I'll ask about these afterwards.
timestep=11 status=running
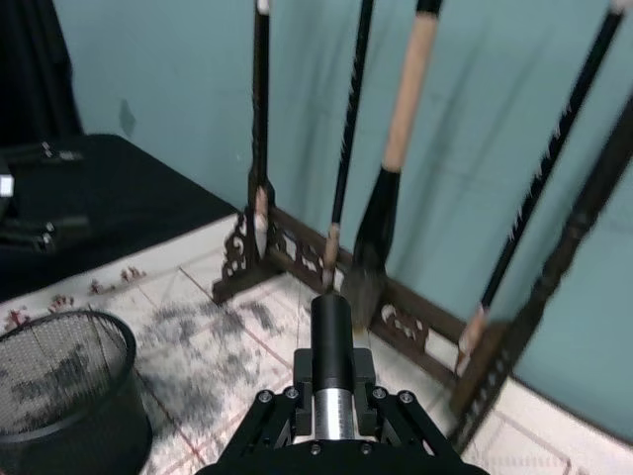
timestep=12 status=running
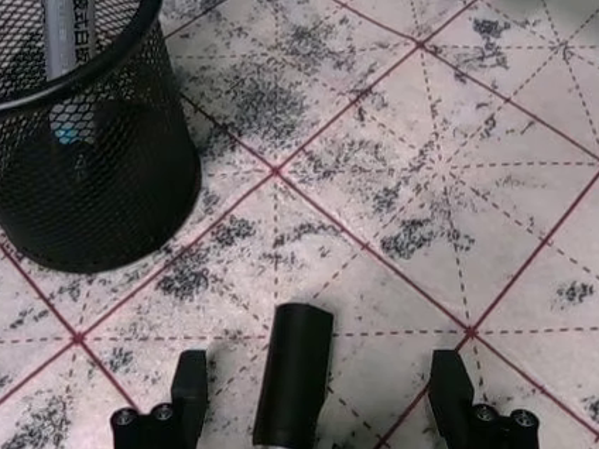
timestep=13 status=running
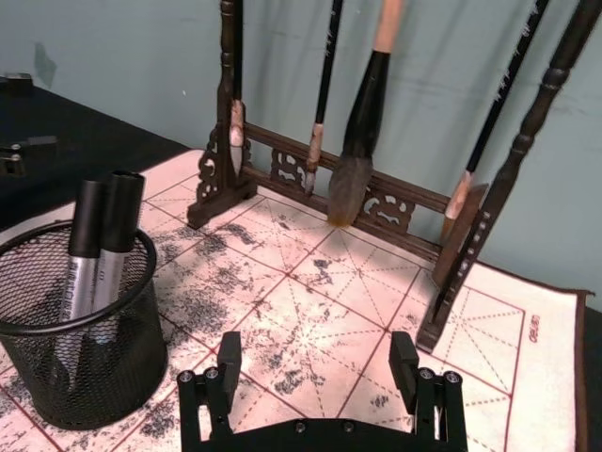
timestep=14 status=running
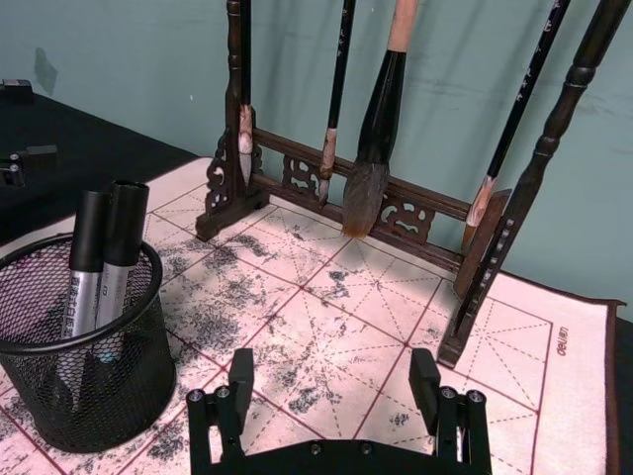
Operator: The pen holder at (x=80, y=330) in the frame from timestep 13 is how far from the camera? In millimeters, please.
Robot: ~173 millimetres.
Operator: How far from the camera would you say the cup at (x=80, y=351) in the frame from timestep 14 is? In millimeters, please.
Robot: ~180 millimetres.
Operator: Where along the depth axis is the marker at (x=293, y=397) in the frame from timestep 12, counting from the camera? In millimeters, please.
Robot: ~174 millimetres.
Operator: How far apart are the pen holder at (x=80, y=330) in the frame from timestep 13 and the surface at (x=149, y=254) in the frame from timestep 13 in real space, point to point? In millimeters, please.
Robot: ~54 millimetres.
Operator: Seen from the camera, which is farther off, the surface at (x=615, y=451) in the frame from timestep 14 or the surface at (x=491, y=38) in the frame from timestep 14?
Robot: The surface at (x=491, y=38) in the frame from timestep 14.
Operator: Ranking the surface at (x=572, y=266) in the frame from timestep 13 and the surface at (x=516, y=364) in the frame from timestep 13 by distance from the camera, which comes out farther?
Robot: The surface at (x=572, y=266) in the frame from timestep 13.
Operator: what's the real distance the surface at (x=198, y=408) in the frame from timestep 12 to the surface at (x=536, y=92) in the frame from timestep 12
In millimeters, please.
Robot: ~206 millimetres.
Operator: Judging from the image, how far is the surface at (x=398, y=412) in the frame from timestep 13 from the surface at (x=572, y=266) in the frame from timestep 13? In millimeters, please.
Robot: ~244 millimetres.
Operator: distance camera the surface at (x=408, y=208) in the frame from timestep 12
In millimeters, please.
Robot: ~226 millimetres.
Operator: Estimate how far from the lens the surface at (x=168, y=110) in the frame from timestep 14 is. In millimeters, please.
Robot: ~542 millimetres.
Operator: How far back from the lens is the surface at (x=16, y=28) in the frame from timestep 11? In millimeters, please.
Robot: ~735 millimetres.
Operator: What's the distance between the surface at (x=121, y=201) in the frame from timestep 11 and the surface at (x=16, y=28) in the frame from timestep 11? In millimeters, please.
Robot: ~538 millimetres.
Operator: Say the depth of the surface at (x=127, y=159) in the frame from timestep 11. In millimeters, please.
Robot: ~574 millimetres.
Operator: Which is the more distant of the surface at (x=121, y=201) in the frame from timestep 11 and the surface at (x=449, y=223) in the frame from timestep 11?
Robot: The surface at (x=121, y=201) in the frame from timestep 11.
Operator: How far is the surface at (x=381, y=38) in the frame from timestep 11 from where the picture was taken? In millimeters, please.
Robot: ~337 millimetres.
